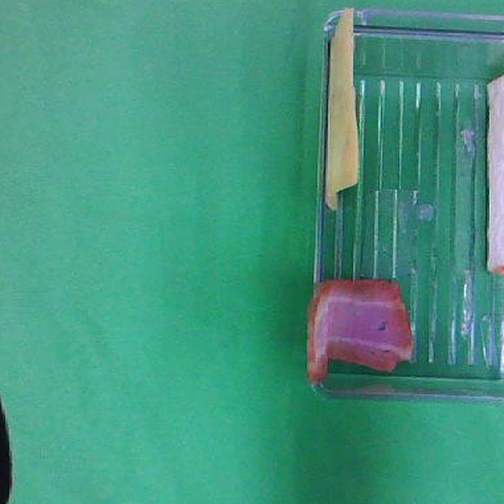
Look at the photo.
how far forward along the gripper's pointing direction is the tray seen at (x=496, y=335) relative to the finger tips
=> 9.1 inches
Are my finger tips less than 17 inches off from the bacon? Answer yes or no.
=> Yes
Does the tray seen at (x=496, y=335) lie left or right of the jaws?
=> Right
